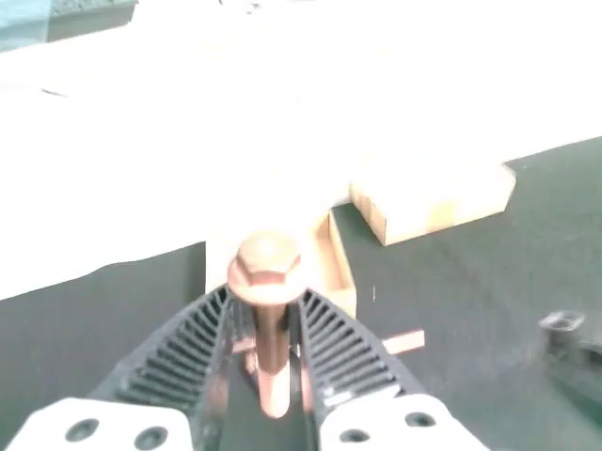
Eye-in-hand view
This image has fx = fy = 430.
Say how far the point at (109,403) is from the point at (444,322). (in metres) Format: JSON
Answer: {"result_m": 0.440}
Say how far the point at (332,318) is from the point at (303,149). (in metres) Format: JSON
Answer: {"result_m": 0.464}
Say how far the point at (496,341) is from the point at (433,271). (in metres) Format: JSON
Answer: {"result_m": 0.101}
Tell me which of the point at (109,17) and the point at (109,403) sits nearer to the lens. Format: JSON
Answer: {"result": "point at (109,403)"}
Guess how far the point at (332,318) is from the lens. (in metres) Format: JSON
Answer: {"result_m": 0.105}
what depth is the point at (303,149) at
(in metres) Format: JSON
Answer: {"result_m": 0.555}
